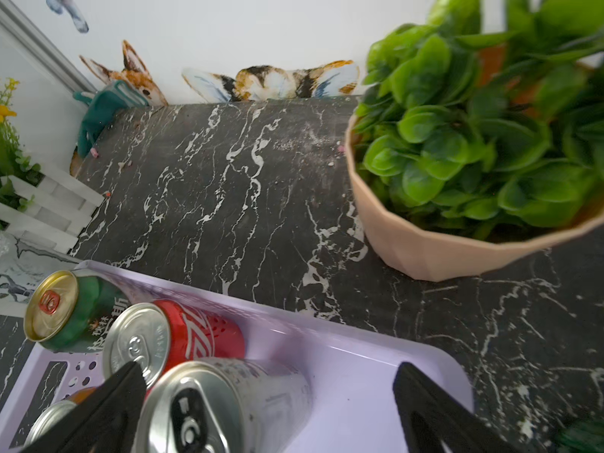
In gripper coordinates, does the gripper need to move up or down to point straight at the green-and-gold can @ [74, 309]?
down
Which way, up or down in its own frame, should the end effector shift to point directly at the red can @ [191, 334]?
down
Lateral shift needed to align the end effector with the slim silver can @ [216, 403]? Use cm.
2.4 cm to the left
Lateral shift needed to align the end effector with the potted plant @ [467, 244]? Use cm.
9.7 cm to the right
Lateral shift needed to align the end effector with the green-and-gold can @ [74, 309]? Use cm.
16.0 cm to the left
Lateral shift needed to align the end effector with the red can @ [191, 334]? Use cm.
5.7 cm to the left
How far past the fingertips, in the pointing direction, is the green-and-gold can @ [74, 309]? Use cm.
9.4 cm
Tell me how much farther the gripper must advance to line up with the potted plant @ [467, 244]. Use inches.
1.8 in
